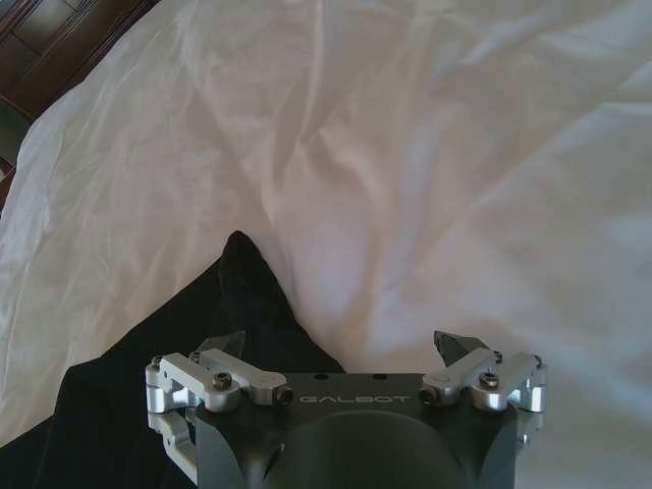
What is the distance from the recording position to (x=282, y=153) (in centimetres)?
40.9

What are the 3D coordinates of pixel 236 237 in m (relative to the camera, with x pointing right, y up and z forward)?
(-0.077, 0.009, 0.364)

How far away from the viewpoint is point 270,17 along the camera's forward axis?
0.60 meters

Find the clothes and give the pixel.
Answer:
(182, 347)

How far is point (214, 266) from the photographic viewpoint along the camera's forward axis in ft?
1.21

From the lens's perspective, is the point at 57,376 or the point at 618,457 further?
the point at 57,376

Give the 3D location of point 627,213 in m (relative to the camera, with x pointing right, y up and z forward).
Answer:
(0.153, 0.017, 0.198)

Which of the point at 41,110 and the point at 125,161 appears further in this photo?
the point at 41,110

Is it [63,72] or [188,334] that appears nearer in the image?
[188,334]

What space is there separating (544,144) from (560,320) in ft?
0.36

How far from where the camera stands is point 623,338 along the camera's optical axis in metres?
0.18

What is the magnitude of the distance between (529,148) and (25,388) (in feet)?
1.81

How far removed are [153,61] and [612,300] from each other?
94.9cm

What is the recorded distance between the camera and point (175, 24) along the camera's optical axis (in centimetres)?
93.2

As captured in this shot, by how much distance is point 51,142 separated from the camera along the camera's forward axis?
102.1 centimetres

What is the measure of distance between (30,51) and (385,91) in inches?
114.07

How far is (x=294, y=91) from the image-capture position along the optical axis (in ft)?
1.52

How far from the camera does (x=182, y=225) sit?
45.6 cm
